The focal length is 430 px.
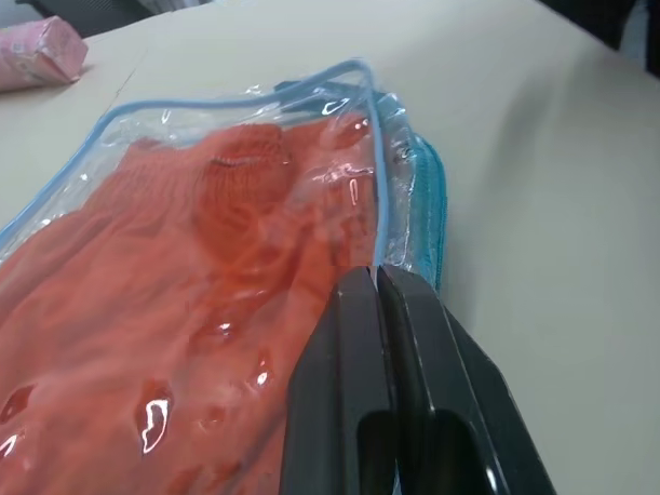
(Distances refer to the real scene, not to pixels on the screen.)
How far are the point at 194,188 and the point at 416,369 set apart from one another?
0.415 feet

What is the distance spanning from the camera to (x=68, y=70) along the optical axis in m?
0.527

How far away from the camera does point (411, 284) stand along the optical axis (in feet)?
0.255

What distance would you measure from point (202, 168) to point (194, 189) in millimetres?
12

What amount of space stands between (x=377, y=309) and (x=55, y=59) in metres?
0.607

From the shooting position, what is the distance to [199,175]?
6.58 inches

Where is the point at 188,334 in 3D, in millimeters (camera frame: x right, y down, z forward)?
(-40, 25, 120)

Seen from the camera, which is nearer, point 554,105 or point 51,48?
point 554,105

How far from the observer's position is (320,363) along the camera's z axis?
0.213 ft

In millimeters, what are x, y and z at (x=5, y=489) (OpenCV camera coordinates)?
(-82, 61, 105)

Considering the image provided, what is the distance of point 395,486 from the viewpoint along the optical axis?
0.066 meters

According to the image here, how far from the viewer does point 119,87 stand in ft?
1.628

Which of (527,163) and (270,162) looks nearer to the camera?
(270,162)

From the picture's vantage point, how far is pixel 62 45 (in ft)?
1.694

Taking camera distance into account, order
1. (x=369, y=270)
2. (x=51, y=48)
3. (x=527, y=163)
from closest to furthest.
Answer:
1. (x=369, y=270)
2. (x=527, y=163)
3. (x=51, y=48)

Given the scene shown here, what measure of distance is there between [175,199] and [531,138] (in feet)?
0.640

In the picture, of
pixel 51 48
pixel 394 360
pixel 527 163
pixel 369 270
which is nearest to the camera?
pixel 394 360

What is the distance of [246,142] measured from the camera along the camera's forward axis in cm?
17.1

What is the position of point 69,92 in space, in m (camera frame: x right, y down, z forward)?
(-0.326, -0.194, 0.522)

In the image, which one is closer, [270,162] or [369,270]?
[369,270]

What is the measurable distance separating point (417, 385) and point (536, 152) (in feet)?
0.684

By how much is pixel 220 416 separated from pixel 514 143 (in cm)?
21.5

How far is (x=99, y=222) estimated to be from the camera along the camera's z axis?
0.169 meters
